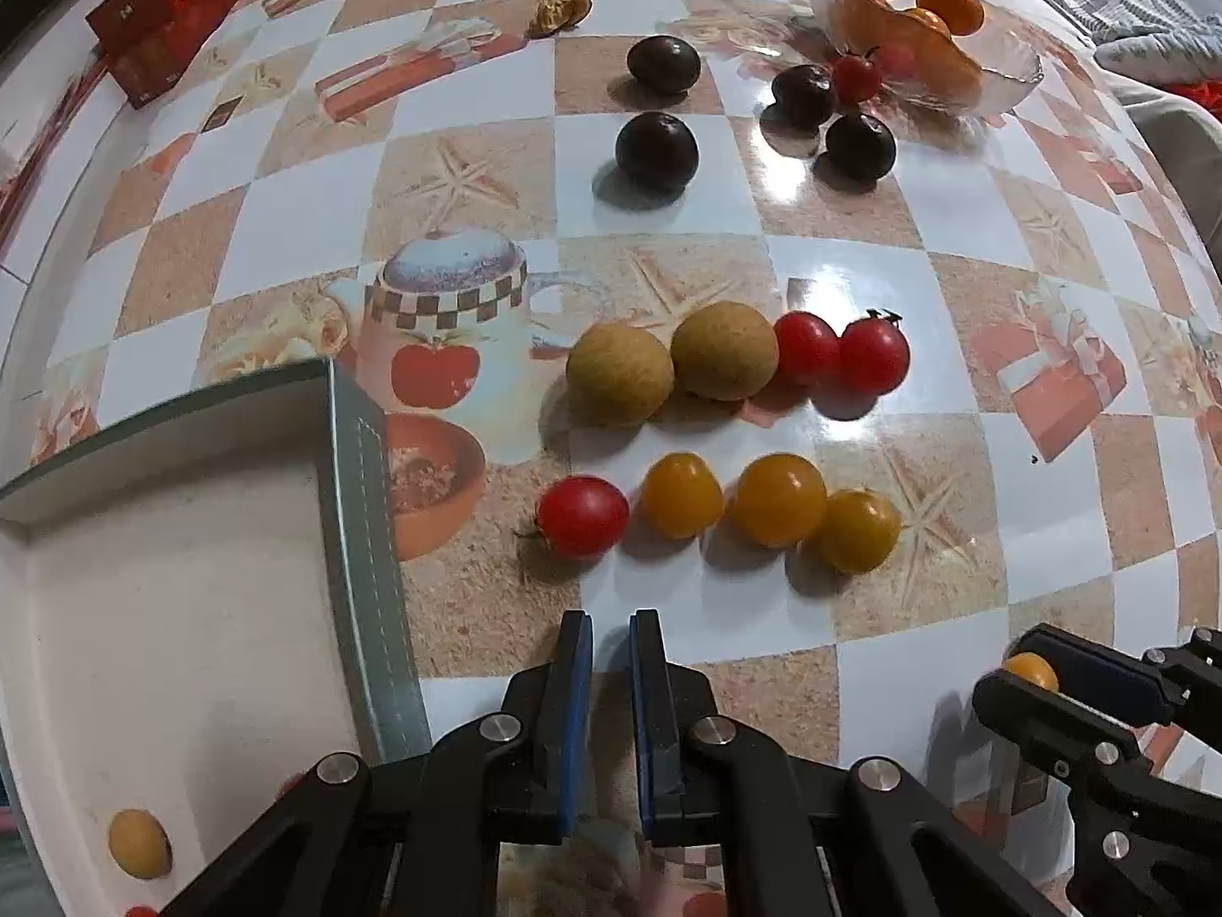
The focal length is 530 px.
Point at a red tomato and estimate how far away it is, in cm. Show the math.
Location: (584, 514)
Opposite edges: (546, 540), (620, 491)
Apparent size = √((620 - 546)² + (540 - 491)²) = 89 px
True size ≈ 2.0 cm
Distance = focal length × true size / apparent size = 530 × 2.0 / 89 = 11.9 cm
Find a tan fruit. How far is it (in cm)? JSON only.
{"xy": [726, 353], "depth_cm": 12.2}
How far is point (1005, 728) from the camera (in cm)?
10.6
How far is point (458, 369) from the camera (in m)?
0.142
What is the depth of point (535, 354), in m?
0.143
